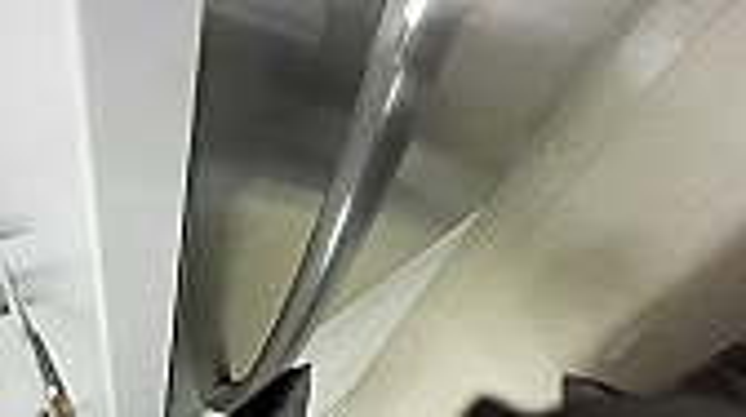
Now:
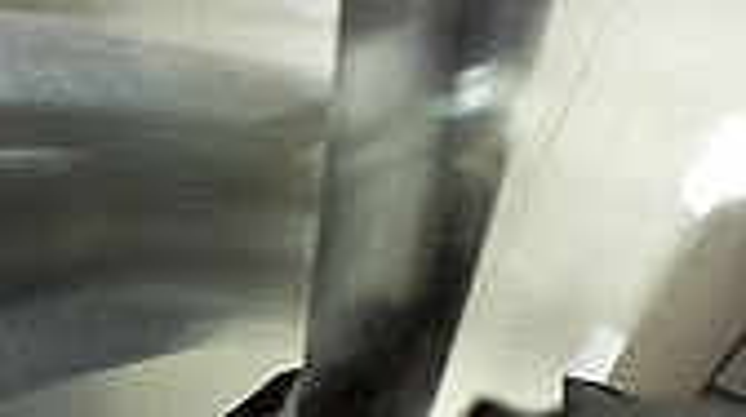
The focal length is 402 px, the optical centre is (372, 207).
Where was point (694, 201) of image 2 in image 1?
out of view
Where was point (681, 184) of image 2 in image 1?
out of view
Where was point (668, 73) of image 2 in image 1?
out of view
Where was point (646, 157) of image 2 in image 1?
out of view
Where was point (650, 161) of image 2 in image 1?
out of view
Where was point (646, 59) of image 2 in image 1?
out of view
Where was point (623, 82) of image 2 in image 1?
out of view
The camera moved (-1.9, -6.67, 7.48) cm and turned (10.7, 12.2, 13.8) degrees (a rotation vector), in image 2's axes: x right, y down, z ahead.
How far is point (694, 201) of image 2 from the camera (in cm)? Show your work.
In image 1: out of view, so can't triangulate
Estimated depth: about 67.5 cm
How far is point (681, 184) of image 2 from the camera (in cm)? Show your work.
In image 1: out of view, so can't triangulate
Estimated depth: about 67.7 cm
